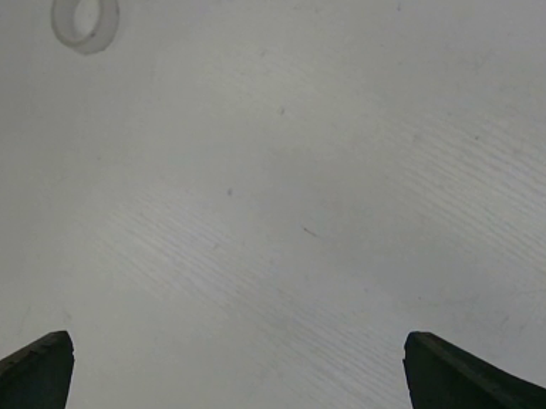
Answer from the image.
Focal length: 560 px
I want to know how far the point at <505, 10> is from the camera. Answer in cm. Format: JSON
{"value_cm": 34}
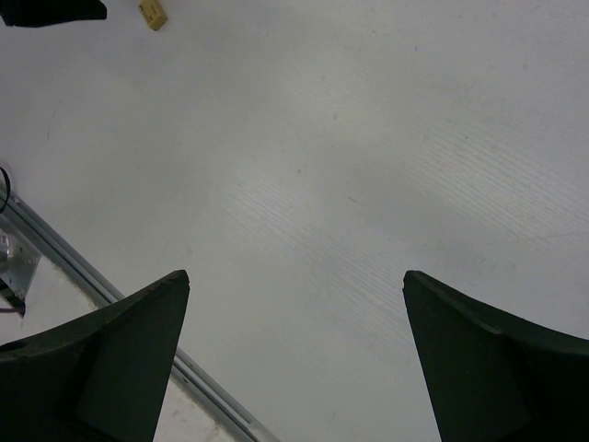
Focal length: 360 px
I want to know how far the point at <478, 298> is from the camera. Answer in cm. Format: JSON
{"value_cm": 32}
